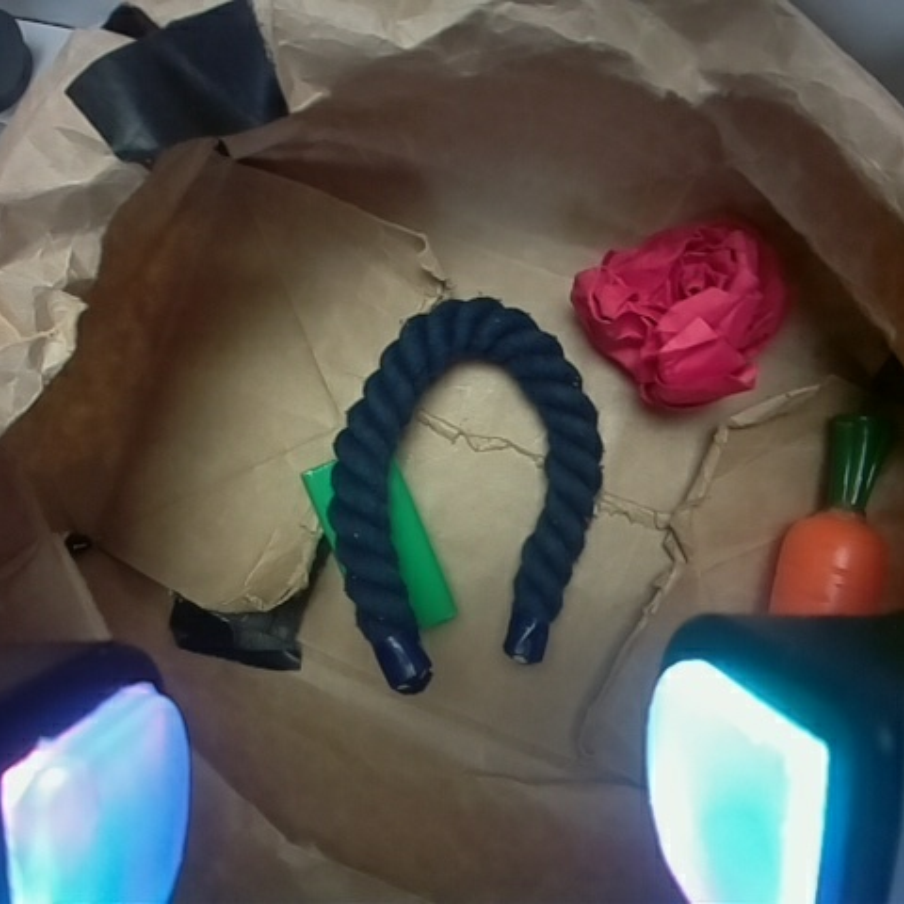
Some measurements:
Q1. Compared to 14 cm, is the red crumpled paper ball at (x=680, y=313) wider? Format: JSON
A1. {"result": false}

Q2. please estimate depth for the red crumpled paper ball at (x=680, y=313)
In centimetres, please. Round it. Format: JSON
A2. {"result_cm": 16}

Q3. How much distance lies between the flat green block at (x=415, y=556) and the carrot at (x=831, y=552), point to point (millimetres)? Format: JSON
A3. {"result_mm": 126}

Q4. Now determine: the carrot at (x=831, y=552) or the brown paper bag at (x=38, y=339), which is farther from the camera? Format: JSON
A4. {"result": "carrot"}

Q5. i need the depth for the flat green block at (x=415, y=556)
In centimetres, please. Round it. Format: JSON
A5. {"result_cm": 20}

